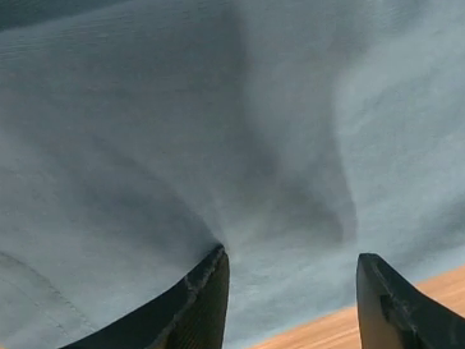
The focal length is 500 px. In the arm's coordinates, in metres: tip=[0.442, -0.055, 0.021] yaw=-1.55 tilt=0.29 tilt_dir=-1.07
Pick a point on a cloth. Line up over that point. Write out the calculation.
Cloth: at (426, 78)
Going straight down, the gripper lands at: (289, 240)
Offset right in the image ≈ 0.037 m
Offset up in the image ≈ 0.050 m
Image right, in the arm's axes = (cos(yaw), sin(yaw)) = (cos(-1.55), sin(-1.55)) = (0.021, -1.000)
Image up, in the arm's axes = (-sin(yaw), cos(yaw)) = (1.000, 0.021)
Move = offset right · image right + offset up · image up = 0.037 · (0.021, -1.000) + 0.050 · (1.000, 0.021) = (0.051, -0.036) m
Goal = tip + move = (0.442, -0.055) + (0.051, -0.036) = (0.493, -0.091) m
Distance to move = √(0.051² + (-0.036)²) = 0.062 m
Lined up before the move (within 0.02 m)? 0.062 ≥ 0.02, so no
